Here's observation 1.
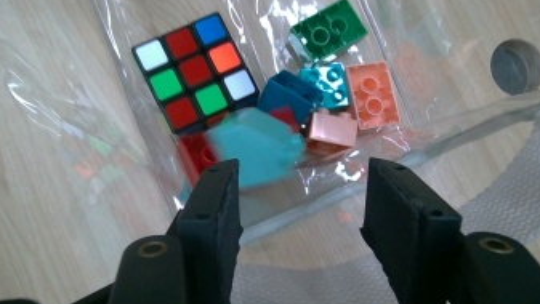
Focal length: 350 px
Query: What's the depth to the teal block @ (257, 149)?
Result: 18.8 centimetres
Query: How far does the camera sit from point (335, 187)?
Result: 26.0 centimetres
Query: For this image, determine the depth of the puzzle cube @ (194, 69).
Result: 20.2 centimetres
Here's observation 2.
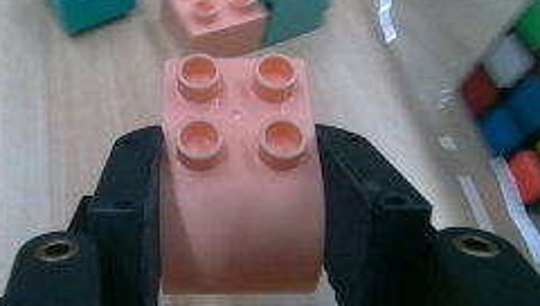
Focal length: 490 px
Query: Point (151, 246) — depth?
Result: 7.8 centimetres
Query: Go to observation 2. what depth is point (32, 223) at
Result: 14.6 centimetres
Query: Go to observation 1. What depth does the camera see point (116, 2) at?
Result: 25.8 centimetres
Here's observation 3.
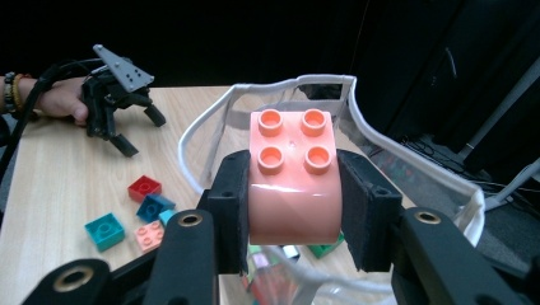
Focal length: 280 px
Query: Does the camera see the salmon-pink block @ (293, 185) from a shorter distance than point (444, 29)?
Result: Yes
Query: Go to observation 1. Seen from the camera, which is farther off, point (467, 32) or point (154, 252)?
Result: Point (467, 32)
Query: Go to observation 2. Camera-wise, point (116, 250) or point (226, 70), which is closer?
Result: Point (116, 250)
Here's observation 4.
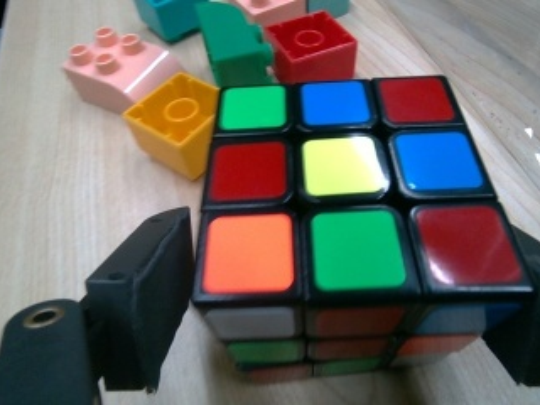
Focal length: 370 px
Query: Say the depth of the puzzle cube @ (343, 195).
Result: 6.7 centimetres
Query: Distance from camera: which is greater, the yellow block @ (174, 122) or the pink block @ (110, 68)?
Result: The pink block
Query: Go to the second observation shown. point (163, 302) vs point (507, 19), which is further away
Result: Point (507, 19)
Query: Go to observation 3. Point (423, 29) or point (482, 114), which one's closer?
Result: Point (423, 29)
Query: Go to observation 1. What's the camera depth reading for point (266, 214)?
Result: 25.3 centimetres
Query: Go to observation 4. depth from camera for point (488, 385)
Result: 9.6 centimetres
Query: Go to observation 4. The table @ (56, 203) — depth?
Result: 14.7 centimetres
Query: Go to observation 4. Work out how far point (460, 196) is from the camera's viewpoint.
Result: 6.5 centimetres
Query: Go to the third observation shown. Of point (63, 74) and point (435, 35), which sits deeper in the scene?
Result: Point (435, 35)
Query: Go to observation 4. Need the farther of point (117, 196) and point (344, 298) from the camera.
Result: Point (117, 196)
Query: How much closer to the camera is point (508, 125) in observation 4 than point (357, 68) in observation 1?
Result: 10.2 centimetres
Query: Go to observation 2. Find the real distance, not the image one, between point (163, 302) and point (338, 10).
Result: 14.8 centimetres
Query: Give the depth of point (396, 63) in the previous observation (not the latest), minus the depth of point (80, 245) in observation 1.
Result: 125.8 centimetres
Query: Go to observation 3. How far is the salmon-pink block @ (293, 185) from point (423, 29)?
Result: 159.4 centimetres
